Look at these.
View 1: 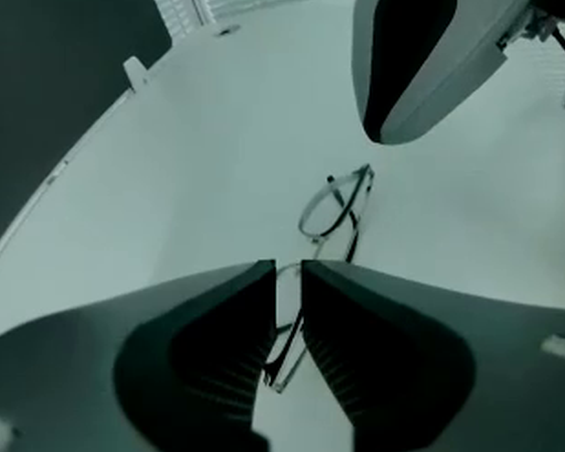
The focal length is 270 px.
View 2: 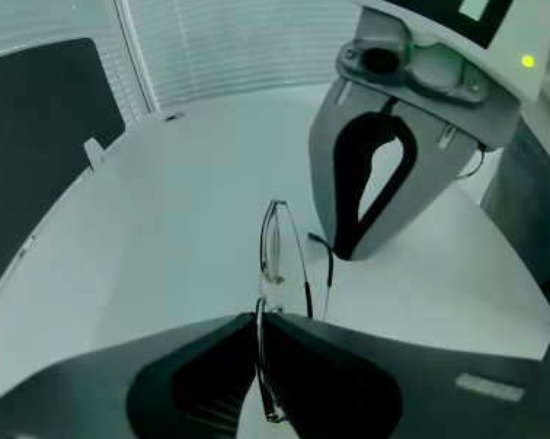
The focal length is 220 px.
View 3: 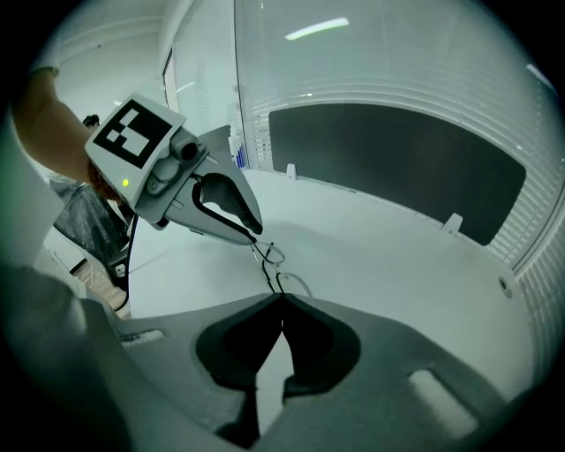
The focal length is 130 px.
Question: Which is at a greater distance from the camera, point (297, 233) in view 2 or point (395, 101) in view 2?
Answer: Point (297, 233) in view 2.

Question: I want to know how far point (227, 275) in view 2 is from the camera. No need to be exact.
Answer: 0.18 m.

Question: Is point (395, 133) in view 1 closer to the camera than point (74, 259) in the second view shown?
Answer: Yes.

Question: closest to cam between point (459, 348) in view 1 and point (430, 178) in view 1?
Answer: Point (459, 348) in view 1.

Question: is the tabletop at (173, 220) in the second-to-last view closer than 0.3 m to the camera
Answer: Yes.

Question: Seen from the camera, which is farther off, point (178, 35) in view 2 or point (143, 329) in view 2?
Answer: Point (178, 35) in view 2.

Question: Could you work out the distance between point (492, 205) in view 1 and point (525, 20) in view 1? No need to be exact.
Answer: 0.14 m.

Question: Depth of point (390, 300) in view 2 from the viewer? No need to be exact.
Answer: 0.15 m.

